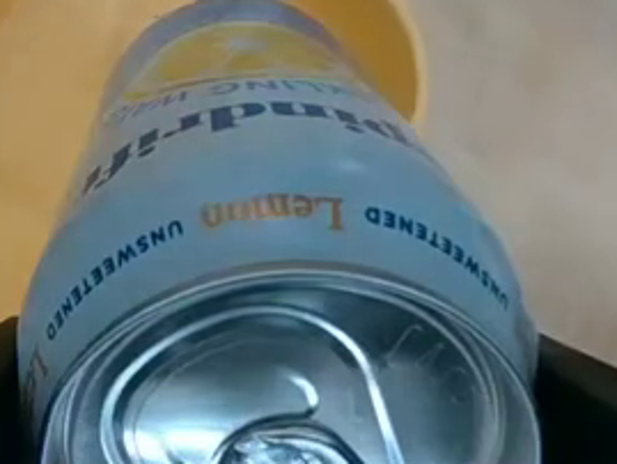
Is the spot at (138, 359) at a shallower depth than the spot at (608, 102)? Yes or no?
Yes.
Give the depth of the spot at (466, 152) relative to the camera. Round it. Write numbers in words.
Eleven inches.
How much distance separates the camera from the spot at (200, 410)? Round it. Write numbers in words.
Three inches.
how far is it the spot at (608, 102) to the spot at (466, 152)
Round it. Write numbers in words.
Two inches.
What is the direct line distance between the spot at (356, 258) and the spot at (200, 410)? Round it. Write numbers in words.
One inch.
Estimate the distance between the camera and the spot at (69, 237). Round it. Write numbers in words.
Three inches.
